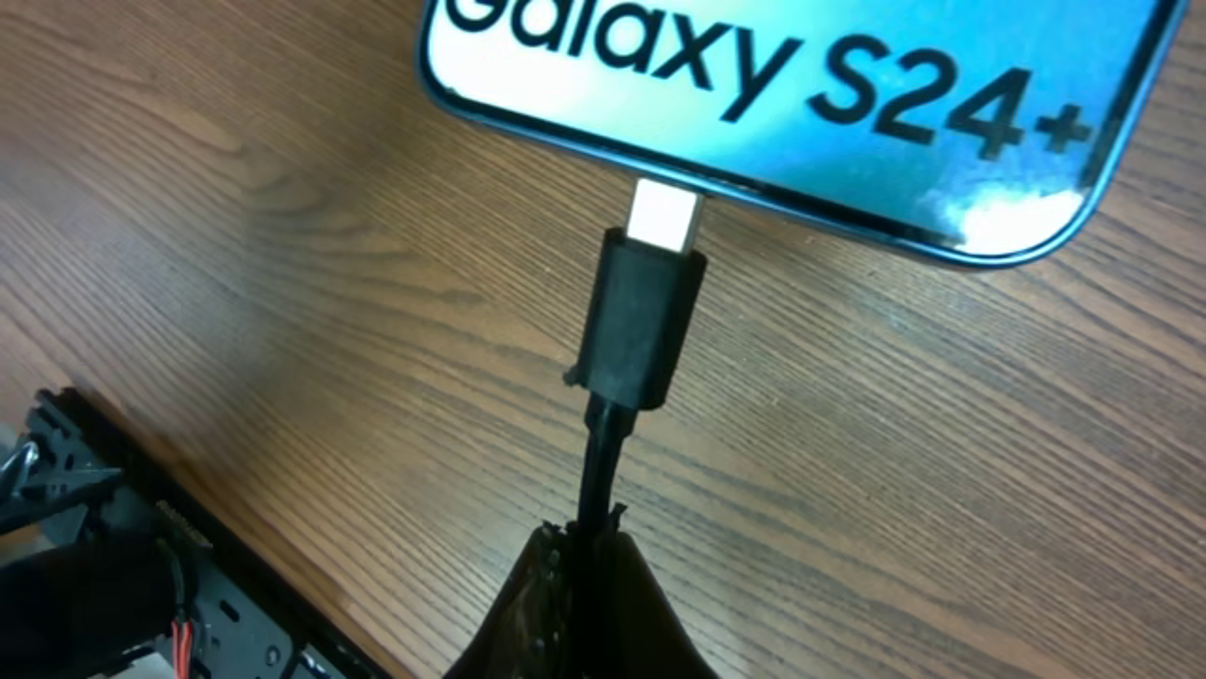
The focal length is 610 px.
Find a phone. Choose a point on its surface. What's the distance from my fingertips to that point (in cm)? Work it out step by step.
Where the fingertips would meet: at (596, 561), depth ≈ 9.5 cm
Phone: at (918, 121), depth ≈ 6.0 cm
Forward = object depth - fingertip depth = 6.0 - 9.5 = -3.5 cm
Right of the fingertips ≈ 3.2 cm
Down from the fingertips ≈ -5.6 cm
Distance = √(forward² + right² + down²) = √((-3.5)² + 3.2² + (-5.6)²) = 7.3 cm
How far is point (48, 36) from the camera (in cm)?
41.2
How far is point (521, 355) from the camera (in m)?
0.30
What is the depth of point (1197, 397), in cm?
21.6
